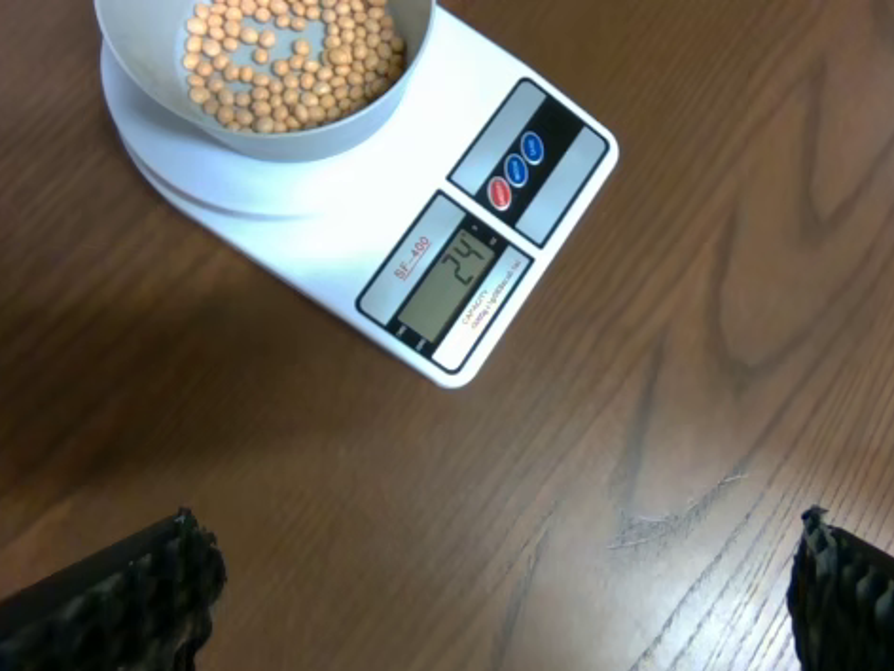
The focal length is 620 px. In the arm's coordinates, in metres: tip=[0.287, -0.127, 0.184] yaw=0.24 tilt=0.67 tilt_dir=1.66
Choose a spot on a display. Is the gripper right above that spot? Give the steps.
Display: pixel (436, 300)
Going straight down, the gripper lands at: (455, 502)
Offset right in the picture ≈ -0.012 m
Offset up in the picture ≈ 0.088 m
Picture right, in the arm's axes = (cos(yaw), sin(yaw)) = (cos(0.24), sin(0.24)) = (0.971, 0.238)
Picture up, in the arm's axes = (-sin(yaw), cos(yaw)) = (-0.238, 0.971)
Move = offset right * picture right + offset up * picture up = -0.012 * (0.971, 0.238) + 0.088 * (-0.238, 0.971) = (-0.033, 0.083) m
Target = tip + move = (0.287, -0.127) + (-0.033, 0.083) = (0.254, -0.044) m
Length of the move = sqrt((-0.033)^2 + 0.083^2) = 0.089 m
Lined up (within 0.02 m)? 0.089 >= 0.02, so no
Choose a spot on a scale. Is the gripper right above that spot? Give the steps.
Scale: pixel (411, 228)
Going straight down, the gripper lands at: (455, 502)
Offset right in the picture ≈ -0.024 m
Offset up in the picture ≈ 0.120 m
Picture right, in the arm's axes = (cos(yaw), sin(yaw)) = (cos(0.24), sin(0.24)) = (0.971, 0.238)
Picture up, in the arm's axes = (-sin(yaw), cos(yaw)) = (-0.238, 0.971)
Move = offset right * picture right + offset up * picture up = -0.024 * (0.971, 0.238) + 0.120 * (-0.238, 0.971) = (-0.052, 0.111) m
Target = tip + move = (0.287, -0.127) + (-0.052, 0.111) = (0.235, -0.016) m
Length of the move = sqrt((-0.052)^2 + 0.111^2) = 0.123 m
Lined up (within 0.02 m)? 0.123 >= 0.02, so no
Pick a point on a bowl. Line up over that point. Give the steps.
Bowl: pixel (150, 65)
Going straight down, the gripper lands at: (455, 502)
Offset right in the picture ≈ -0.122 m
Offset up in the picture ≈ 0.161 m
Picture right, in the arm's axes = (cos(yaw), sin(yaw)) = (cos(0.24), sin(0.24)) = (0.971, 0.238)
Picture up, in the arm's axes = (-sin(yaw), cos(yaw)) = (-0.238, 0.971)
Move = offset right * picture right + offset up * picture up = -0.122 * (0.971, 0.238) + 0.161 * (-0.238, 0.971) = (-0.157, 0.127) m
Target = tip + move = (0.287, -0.127) + (-0.157, 0.127) = (0.130, 0.000) m
Length of the move = sqrt((-0.157)^2 + 0.127^2) = 0.202 m
Lined up already (within 0.02 m)? 0.202 >= 0.02, so no
